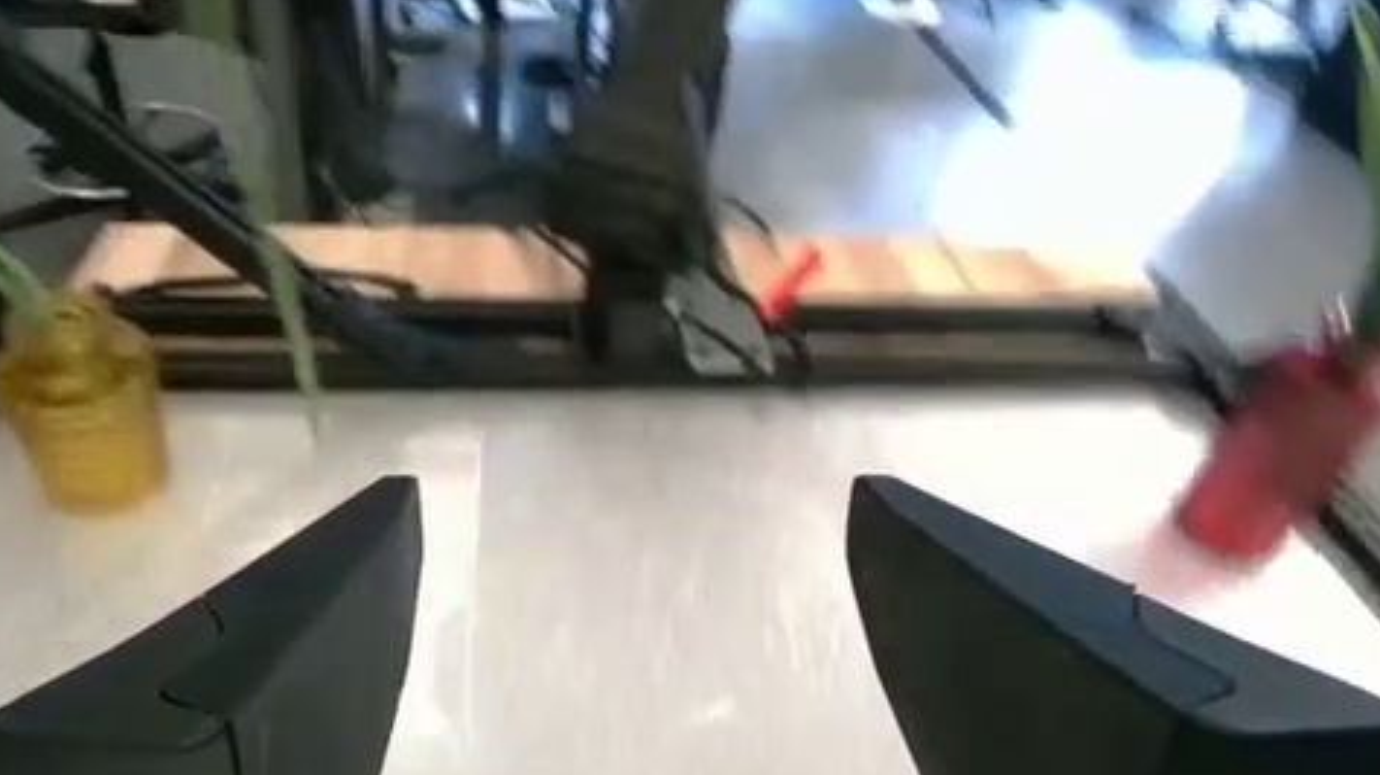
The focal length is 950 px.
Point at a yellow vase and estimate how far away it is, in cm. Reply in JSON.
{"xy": [71, 371], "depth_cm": 42.9}
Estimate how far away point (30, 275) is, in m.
0.407
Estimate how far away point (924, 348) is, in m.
0.605
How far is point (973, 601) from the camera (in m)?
0.081
